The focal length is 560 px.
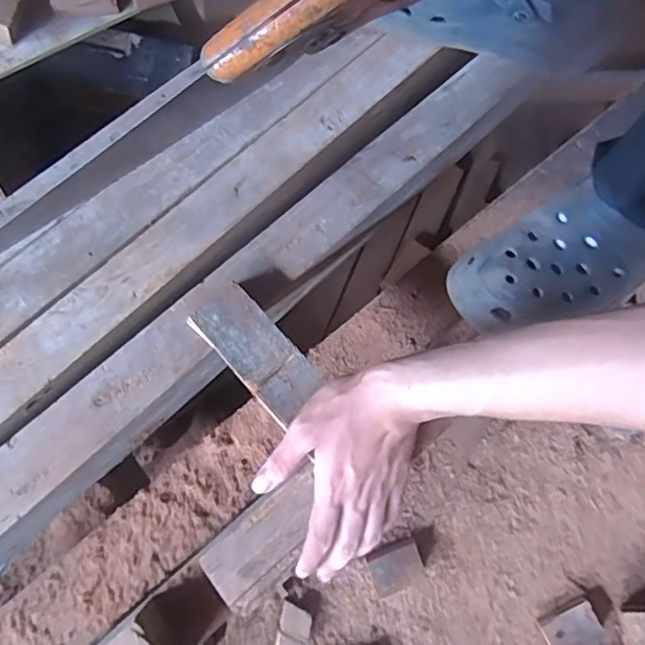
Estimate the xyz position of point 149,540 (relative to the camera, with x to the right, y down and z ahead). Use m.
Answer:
(-0.153, 0.184, 0.512)

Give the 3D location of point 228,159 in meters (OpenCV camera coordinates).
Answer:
(-0.087, -0.151, 0.494)

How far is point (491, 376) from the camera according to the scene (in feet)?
1.121

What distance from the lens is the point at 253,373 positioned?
1.426ft

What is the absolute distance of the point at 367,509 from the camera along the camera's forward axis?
0.418m

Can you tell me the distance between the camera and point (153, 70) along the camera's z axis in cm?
85.6

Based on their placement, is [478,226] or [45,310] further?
[478,226]

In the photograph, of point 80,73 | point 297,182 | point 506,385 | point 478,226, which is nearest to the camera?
point 506,385

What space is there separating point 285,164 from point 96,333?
0.220 m

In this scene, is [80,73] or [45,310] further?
[80,73]

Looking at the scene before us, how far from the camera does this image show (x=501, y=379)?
33.8 cm

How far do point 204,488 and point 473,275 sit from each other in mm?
299

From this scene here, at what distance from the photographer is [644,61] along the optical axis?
3.199ft

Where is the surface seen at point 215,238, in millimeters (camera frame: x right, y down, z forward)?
(-94, -75, 476)

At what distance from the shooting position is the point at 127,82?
84.5 cm

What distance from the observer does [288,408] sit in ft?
1.412

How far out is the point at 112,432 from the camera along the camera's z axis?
43.3 centimetres

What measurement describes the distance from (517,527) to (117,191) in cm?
71.5

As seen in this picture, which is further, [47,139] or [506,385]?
[47,139]

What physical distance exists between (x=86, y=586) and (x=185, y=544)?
87mm

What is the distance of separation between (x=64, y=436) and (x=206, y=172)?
247mm

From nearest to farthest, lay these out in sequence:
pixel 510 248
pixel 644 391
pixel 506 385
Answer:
pixel 644 391 → pixel 506 385 → pixel 510 248

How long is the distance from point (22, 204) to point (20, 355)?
0.136 m
